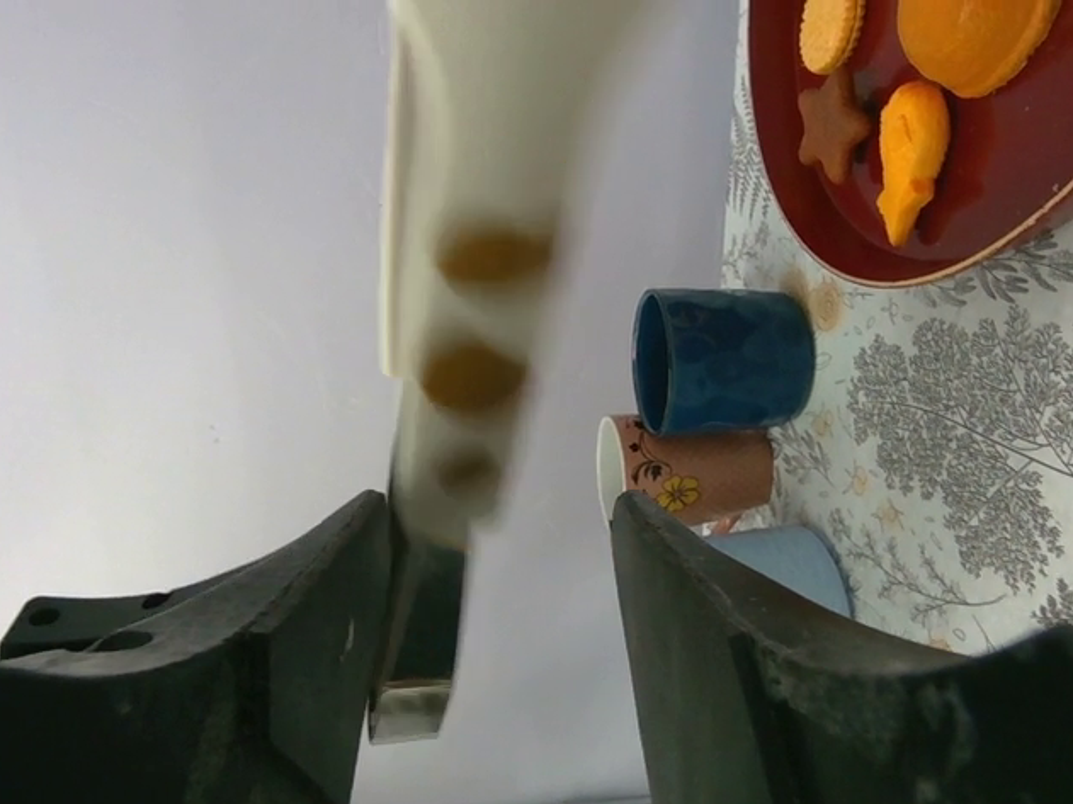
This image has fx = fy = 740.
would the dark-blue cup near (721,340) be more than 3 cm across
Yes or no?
Yes.
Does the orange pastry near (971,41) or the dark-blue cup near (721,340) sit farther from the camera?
The dark-blue cup.
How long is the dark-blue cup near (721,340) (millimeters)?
113 mm.
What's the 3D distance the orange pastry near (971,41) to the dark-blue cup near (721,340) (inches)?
7.3 in.
